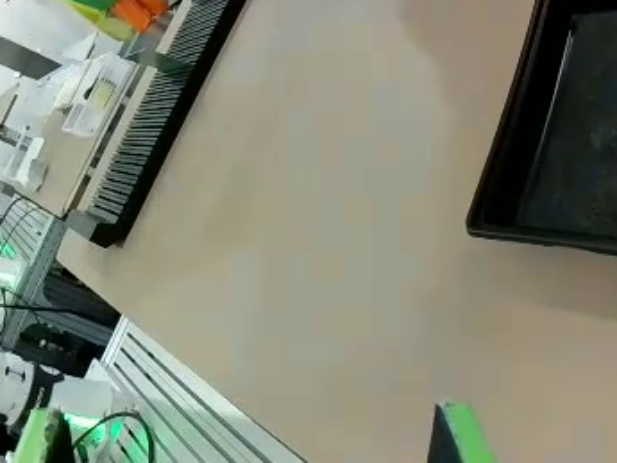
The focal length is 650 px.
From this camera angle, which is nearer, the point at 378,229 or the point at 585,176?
the point at 585,176

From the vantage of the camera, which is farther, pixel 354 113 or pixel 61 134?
pixel 61 134

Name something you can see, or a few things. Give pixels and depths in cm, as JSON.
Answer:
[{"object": "tray", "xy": [603, 108], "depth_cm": 35.1}]

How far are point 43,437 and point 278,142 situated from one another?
21.92 inches

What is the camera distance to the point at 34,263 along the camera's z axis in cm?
194.5

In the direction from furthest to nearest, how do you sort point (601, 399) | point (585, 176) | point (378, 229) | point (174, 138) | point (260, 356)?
1. point (174, 138)
2. point (260, 356)
3. point (378, 229)
4. point (585, 176)
5. point (601, 399)

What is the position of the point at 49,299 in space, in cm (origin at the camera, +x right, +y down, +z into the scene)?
(-85.6, 22.7, 200.6)

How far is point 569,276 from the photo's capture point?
1.103 ft

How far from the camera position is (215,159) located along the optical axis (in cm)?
76.2

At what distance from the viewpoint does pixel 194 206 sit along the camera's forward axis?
0.75 meters

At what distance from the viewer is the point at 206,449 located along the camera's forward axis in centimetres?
78.2

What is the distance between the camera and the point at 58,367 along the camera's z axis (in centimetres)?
216.7

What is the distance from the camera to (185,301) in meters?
0.67

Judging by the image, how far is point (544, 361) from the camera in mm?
325

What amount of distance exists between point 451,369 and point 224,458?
46.0cm

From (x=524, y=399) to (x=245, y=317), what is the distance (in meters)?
0.30

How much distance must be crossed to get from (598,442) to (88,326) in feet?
6.43

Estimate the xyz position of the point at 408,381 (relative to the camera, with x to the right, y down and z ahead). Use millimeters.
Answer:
(64, 93, 392)
